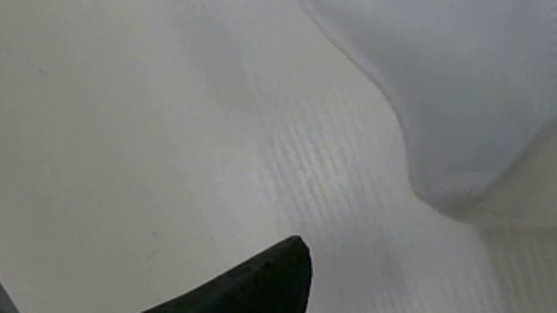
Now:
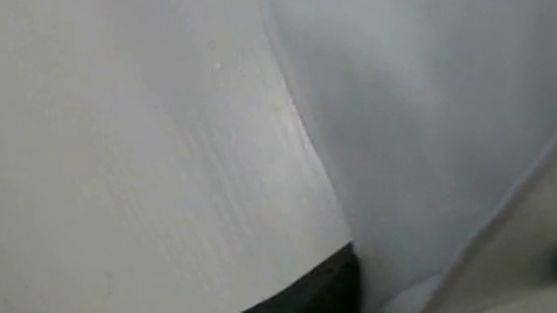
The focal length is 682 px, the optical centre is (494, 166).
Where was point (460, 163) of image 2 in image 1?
[460, 112]
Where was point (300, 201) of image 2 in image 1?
[328, 155]
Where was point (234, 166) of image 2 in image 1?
[273, 127]
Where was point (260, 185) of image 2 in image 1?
[294, 143]
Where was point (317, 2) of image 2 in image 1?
out of view
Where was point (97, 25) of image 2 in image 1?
[163, 12]
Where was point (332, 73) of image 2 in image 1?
[356, 42]
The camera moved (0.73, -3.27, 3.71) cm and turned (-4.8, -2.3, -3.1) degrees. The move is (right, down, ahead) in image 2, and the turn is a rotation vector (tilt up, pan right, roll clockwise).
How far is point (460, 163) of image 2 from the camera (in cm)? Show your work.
Same point in image 1: (460, 112)
Lens distortion: small
Without the rotation = (460, 112) rotated by (4.8, 2.3, 3.1) degrees = (492, 53)
Disparity in y = 53 - 163 = -110 px
Pixels from centre = 53 - 166 = -113 px
Depth = (focal length · move down - pixels from centre · move ahead) / disparity = (682 · (-3.27) - (-113) · 3.71) / (-110) = (-2230.14 - (-419.23)) / (-110) = -1810.91 / (-110) = 16.5 cm
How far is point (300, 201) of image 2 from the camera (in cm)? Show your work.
Same point in image 1: (328, 155)
Lens distortion: small
Without the rotation = (328, 155) rotated by (4.8, 2.3, 3.1) degrees = (358, 90)
Disparity in y = 90 - 201 = -111 px
Pixels from centre = 90 - 166 = -76 px
Depth = (focal length · move down - pixels from centre · move ahead) / disparity = (682 · (-3.27) - (-76) · 3.71) / (-111) = (-2230.14 - (-281.96)) / (-111) = -1948.18 / (-111) = 17.6 cm
